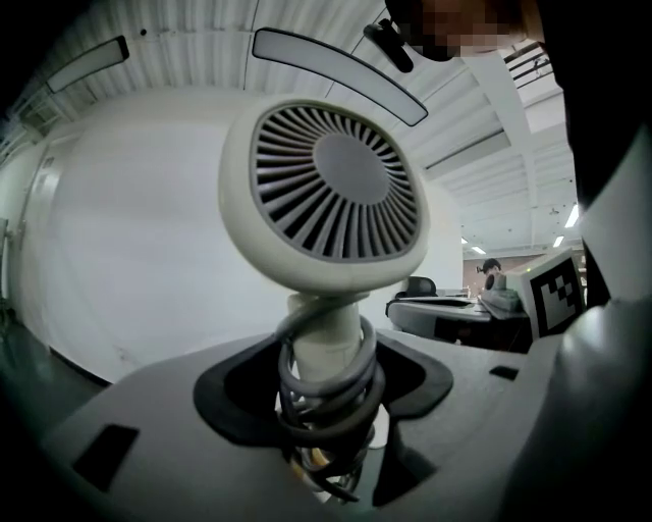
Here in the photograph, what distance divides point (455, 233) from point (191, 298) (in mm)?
3096

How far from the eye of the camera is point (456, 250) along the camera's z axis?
1.923 meters

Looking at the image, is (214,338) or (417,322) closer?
(417,322)

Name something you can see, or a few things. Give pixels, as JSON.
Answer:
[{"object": "grey vent grille", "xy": [326, 195]}]

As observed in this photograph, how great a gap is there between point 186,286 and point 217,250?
0.269 m

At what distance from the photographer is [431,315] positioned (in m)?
0.127

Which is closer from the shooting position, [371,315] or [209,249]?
[209,249]

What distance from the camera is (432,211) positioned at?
5.557 feet

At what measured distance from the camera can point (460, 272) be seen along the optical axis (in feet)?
6.423

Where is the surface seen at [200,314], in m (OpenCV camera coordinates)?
(-0.693, 0.298, 0.671)

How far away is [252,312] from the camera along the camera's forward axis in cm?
80.0

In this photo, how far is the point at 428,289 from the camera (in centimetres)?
127.4

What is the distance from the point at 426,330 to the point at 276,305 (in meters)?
0.862

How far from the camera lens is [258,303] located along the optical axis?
0.822 m

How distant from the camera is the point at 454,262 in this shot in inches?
73.37

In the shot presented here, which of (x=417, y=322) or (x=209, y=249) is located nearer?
(x=417, y=322)

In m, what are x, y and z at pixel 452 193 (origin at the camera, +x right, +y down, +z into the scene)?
(2.134, -1.139, 2.062)

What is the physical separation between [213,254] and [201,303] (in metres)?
0.280
